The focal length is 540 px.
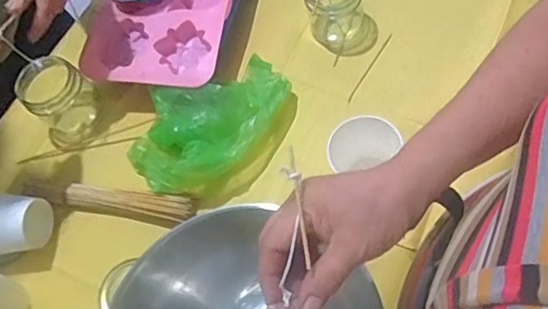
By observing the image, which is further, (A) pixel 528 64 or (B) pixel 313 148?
(B) pixel 313 148

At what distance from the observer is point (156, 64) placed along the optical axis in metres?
0.655

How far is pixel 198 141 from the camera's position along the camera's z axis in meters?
0.605

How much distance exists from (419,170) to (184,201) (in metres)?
0.336

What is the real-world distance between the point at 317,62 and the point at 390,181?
1.180 feet

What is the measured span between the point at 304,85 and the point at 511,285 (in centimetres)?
46.6

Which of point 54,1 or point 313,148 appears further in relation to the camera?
point 313,148

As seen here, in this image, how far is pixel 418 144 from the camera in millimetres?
347

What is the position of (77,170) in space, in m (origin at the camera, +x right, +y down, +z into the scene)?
(-0.227, 0.018, 0.669)

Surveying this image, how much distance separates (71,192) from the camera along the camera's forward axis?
25.26 inches

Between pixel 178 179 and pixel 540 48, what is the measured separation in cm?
38.8

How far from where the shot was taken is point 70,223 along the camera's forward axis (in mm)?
648

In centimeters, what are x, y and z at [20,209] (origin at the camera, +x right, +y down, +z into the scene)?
(-26.0, 5.6, 60.2)

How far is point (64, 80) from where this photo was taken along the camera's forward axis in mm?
662

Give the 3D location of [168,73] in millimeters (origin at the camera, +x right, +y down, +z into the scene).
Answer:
(-121, -94, 649)

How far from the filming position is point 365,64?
66.8 cm

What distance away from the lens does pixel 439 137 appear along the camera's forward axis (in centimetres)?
34.2

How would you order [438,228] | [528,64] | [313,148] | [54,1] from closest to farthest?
[528,64] < [438,228] < [54,1] < [313,148]

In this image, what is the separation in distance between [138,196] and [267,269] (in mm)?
316

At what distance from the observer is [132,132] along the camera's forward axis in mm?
674

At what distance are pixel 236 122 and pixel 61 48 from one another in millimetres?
292

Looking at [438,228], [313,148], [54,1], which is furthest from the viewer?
[313,148]

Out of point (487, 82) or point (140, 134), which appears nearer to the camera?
point (487, 82)
